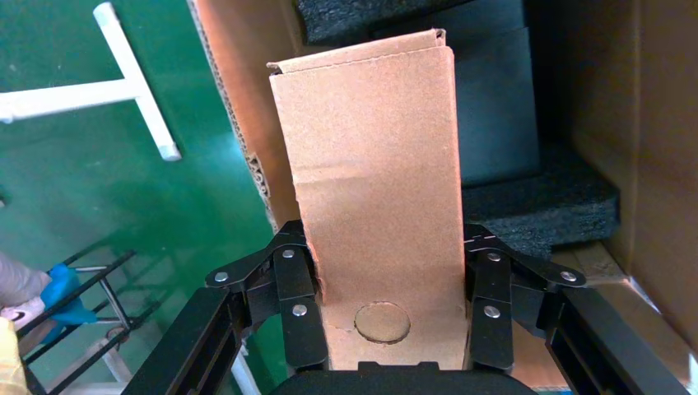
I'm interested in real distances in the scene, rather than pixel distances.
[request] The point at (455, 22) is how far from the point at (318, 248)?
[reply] Close to 36.5 cm.
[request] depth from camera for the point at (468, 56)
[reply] Its depth is about 40.8 cm.
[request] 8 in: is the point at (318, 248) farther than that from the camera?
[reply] Nope.
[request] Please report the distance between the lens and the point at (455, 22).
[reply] It's roughly 39.4 cm from the lens.
